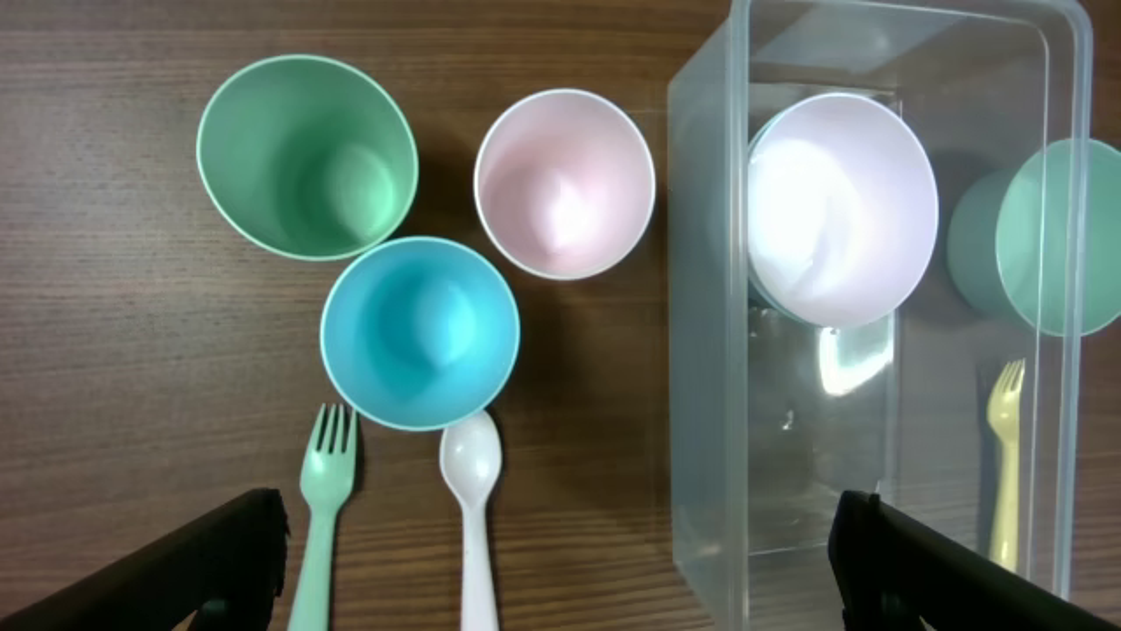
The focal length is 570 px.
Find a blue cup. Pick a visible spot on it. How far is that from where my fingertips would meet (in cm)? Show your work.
Where the fingertips would meet: pixel (556, 518), depth ≈ 9.5 cm
Blue cup: pixel (423, 330), depth ≈ 30.1 cm
Forward = object depth - fingertip depth = 30.1 - 9.5 = 20.6 cm
Right of the fingertips ≈ -7.2 cm
Down from the fingertips ≈ -2.7 cm
Total distance = √(forward² + right² + down²) = √(20.6² + (-7.2)² + (-2.7)²) = 22.0 cm
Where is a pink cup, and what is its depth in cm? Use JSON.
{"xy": [566, 163], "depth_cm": 30.1}
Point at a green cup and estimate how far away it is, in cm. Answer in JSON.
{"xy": [305, 149], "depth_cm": 27.4}
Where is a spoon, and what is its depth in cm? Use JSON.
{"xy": [468, 444], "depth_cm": 30.7}
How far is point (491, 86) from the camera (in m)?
0.305
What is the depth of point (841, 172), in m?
0.328
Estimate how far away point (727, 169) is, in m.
0.241
